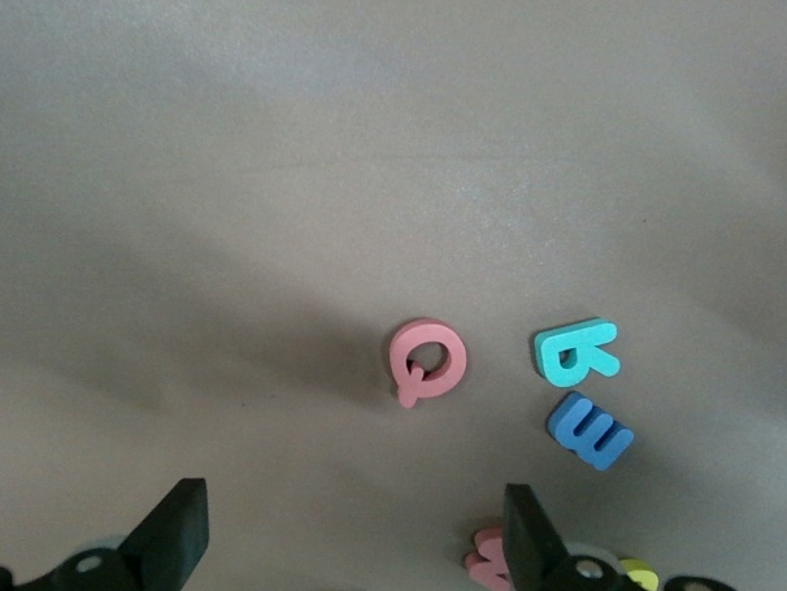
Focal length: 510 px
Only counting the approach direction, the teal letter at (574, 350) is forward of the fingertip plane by 0.057m.
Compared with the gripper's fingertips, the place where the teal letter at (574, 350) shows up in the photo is higher.
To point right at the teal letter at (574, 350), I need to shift 0.091m right and 0.043m up.
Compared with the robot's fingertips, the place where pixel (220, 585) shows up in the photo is lower.
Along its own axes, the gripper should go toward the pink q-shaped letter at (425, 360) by 0.026m right and 0.039m up.
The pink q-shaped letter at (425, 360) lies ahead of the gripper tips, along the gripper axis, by 0.057m.
